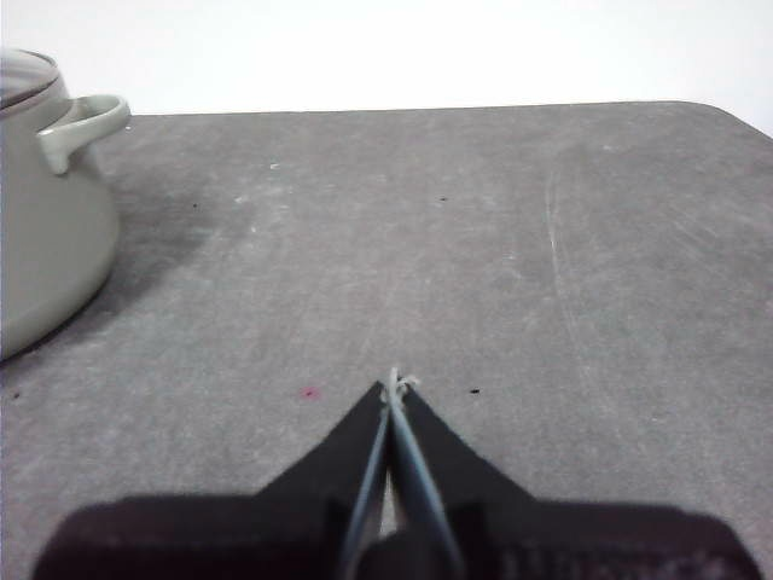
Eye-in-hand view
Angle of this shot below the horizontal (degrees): 34
